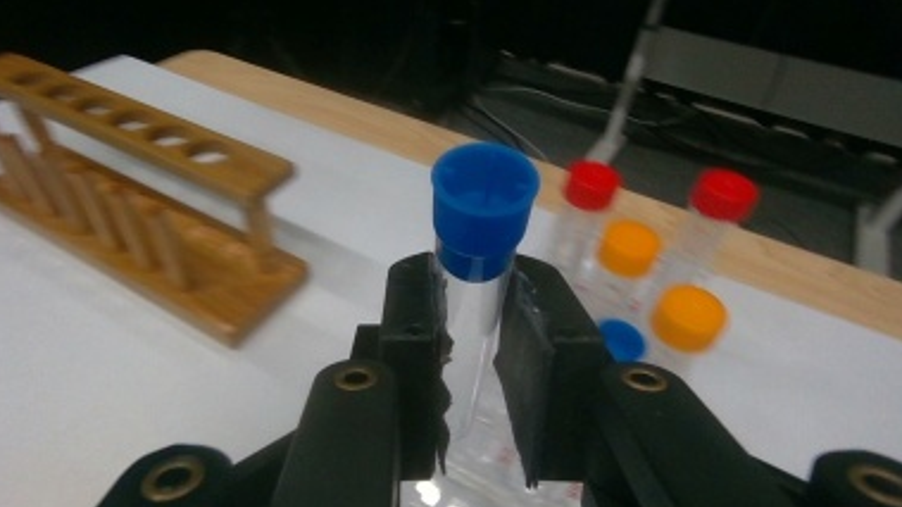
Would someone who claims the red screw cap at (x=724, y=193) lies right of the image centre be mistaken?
No

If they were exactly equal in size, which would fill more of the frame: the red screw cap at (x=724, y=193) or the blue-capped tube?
The blue-capped tube

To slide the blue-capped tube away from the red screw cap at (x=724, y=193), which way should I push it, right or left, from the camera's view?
Left

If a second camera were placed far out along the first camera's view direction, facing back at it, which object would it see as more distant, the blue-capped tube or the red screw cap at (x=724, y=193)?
The blue-capped tube

